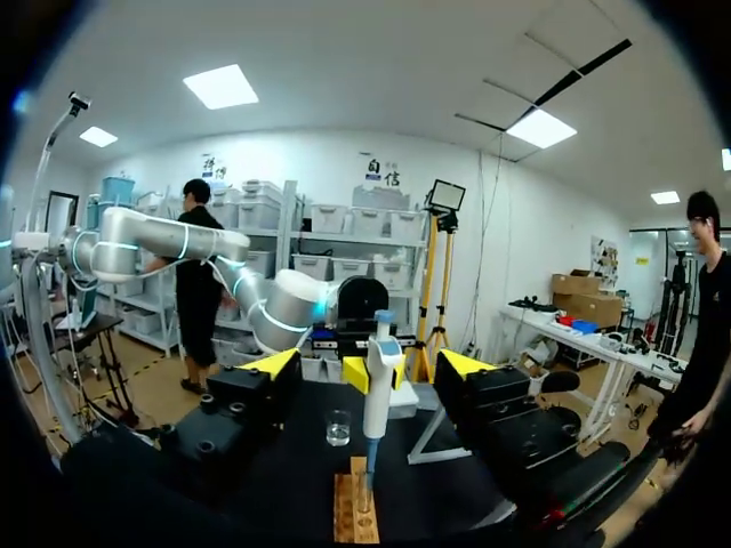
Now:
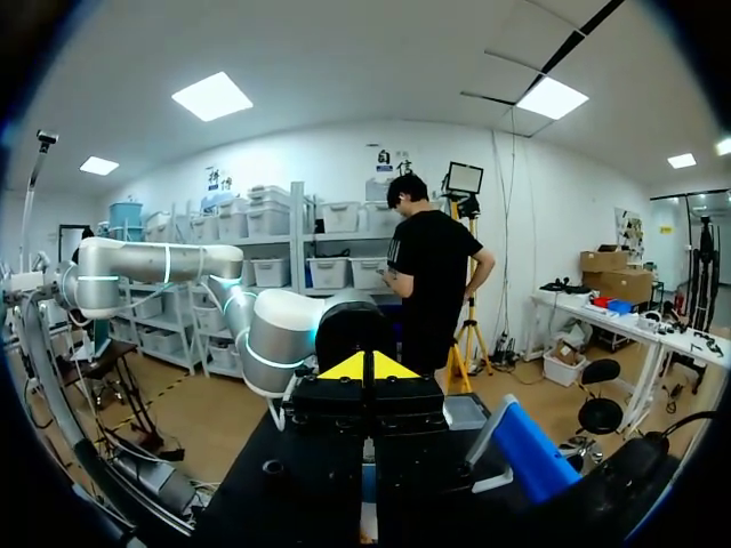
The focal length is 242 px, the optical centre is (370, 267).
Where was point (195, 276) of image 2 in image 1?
[206, 256]
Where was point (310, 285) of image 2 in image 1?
hidden
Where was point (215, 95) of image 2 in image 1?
[224, 84]
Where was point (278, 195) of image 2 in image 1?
[271, 191]
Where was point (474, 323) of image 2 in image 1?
[443, 330]
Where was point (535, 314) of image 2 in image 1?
[502, 328]
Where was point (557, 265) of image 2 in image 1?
[529, 284]
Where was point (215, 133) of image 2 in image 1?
[216, 121]
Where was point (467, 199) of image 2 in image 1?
[447, 214]
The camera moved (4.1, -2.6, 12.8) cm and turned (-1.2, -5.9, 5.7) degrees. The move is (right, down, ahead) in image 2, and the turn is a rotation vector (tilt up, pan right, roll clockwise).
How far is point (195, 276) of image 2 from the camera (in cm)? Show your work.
In image 1: (206, 256)
Lens distortion: too large to triangulate
Depth by eye ≈ 50.8 cm
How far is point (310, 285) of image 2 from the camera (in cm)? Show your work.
In image 1: hidden, so can't triangulate
Depth by eye ≈ 185.0 cm
